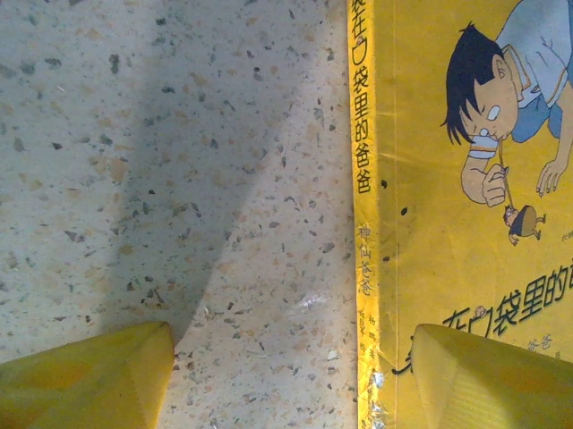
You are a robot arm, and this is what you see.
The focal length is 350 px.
I'm wondering how far the surface at (88, 330) is from the surface at (231, 63). (Unit: millimetres)
77 mm
How far back from the surface at (88, 330) is the surface at (501, 113) along the optical axis (millimetres)?
34 mm
Tell which is farther away: the surface at (231, 63) or the surface at (320, 368).
the surface at (320, 368)
How far from the camera would you say the surface at (414, 41) is (millimetres)?
100 mm
depth check: the surface at (257, 45) vs the surface at (369, 382), which is farther
the surface at (369, 382)
For the log: distance between the surface at (501, 113) and the surface at (320, 368) (millimetres)?
108 mm
